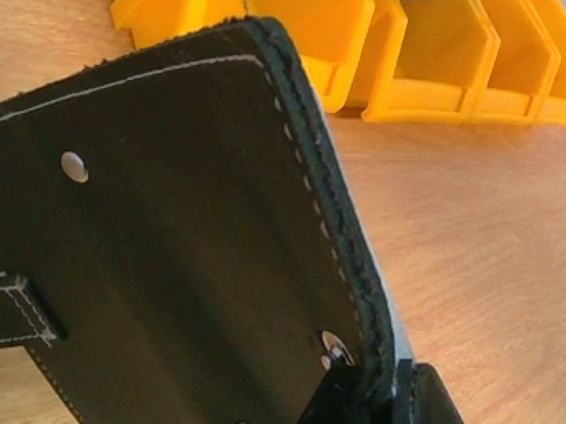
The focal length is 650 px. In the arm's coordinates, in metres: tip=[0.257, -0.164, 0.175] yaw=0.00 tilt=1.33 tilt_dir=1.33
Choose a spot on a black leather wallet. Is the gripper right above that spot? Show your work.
Black leather wallet: at (145, 215)
Where the gripper would land: below the picture
Error right in the picture ≈ -0.035 m
Error up in the picture ≈ 0.027 m
Picture right, in the arm's axes = (cos(yaw), sin(yaw)) = (cos(0.00), sin(0.00)) = (1.000, 0.000)
Picture up, in the arm's axes = (-sin(yaw), cos(yaw)) = (0.000, 1.000)
Move = error right * picture right + error up * picture up = -0.035 * (1.000, 0.000) + 0.027 * (0.000, 1.000) = (-0.035, 0.027) m
Goal = tip + move = (0.257, -0.164) + (-0.035, 0.027) = (0.222, -0.137) m
Length of the move = sqrt((-0.035)^2 + 0.027^2) = 0.044 m
Lined up (within 0.02 m)? 0.044 >= 0.02, so no
